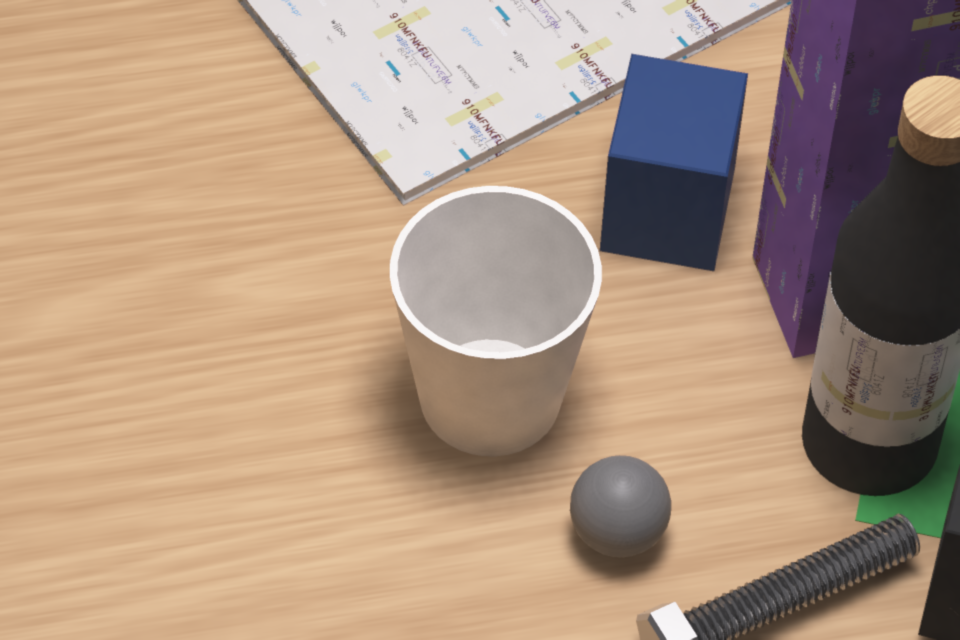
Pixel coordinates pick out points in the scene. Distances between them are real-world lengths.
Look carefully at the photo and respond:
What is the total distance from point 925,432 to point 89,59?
438 millimetres

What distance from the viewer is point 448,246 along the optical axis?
1.406 metres

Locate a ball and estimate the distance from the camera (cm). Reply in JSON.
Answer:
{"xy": [620, 506], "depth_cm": 136.7}

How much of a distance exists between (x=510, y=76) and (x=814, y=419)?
0.786 ft

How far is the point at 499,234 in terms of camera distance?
55.44 inches

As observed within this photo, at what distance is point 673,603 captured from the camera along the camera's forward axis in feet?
4.434

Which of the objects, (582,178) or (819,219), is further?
(582,178)

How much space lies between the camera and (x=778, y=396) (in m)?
1.448

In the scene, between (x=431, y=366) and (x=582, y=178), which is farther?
(x=582, y=178)

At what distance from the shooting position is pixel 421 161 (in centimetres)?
150.5

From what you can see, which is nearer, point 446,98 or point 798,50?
point 798,50

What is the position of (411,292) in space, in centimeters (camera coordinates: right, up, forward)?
(-2.9, 1.2, 139.7)

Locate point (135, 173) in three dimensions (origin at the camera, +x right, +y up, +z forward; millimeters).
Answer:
(-157, 67, 1510)

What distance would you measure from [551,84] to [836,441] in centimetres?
24.1

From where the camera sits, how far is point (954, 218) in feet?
4.212

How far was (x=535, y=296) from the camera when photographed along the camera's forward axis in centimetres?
142.8

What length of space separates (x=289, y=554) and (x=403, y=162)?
207 millimetres

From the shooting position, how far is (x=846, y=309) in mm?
1327

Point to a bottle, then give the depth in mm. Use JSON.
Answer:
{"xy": [893, 312], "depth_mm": 1307}
